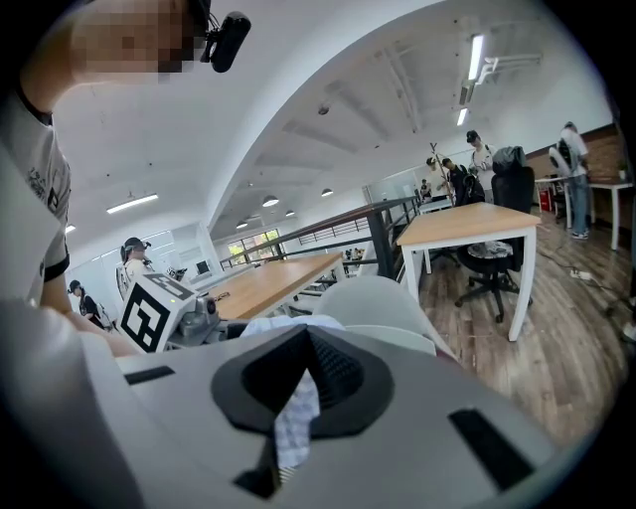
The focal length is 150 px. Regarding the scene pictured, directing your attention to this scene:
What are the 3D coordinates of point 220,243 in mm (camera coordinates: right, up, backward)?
(-3655, 433, -5423)

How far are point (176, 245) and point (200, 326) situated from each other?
486.0 cm

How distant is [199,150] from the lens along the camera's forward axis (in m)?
2.537

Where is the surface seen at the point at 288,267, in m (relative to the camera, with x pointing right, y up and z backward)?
(-0.164, -0.097, -1.032)

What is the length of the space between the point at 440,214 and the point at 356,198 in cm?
584.0

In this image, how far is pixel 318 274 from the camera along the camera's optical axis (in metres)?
0.805

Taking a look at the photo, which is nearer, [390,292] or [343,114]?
[390,292]

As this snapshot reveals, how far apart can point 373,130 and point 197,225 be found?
6.377 m

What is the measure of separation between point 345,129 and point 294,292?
16.974 feet

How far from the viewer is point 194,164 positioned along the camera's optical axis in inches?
113.00

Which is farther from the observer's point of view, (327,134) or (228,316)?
(327,134)

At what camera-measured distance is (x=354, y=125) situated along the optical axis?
3.640 metres

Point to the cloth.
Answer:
[287, 321]

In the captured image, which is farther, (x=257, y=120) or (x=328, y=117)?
(x=328, y=117)

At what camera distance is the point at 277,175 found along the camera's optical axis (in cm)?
529.8

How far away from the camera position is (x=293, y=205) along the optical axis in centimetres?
785.0

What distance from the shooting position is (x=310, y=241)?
24.118 ft

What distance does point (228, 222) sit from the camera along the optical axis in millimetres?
5808
